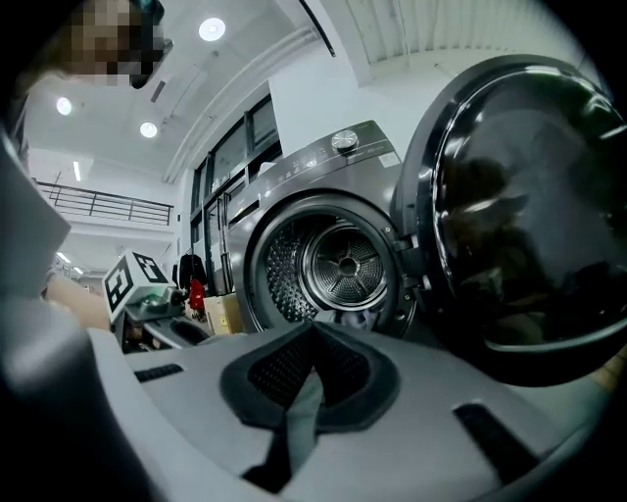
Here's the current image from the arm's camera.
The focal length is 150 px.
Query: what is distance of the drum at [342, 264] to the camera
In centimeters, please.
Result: Approx. 79.1 cm
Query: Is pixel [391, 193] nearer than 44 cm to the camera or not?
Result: Yes
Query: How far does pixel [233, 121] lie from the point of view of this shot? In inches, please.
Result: Approx. 109.6 in
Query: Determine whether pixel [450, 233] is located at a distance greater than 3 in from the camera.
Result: Yes
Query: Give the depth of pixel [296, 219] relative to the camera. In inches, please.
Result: Approx. 15.1 in
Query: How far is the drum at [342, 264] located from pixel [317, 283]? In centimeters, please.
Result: Approx. 18.5 cm
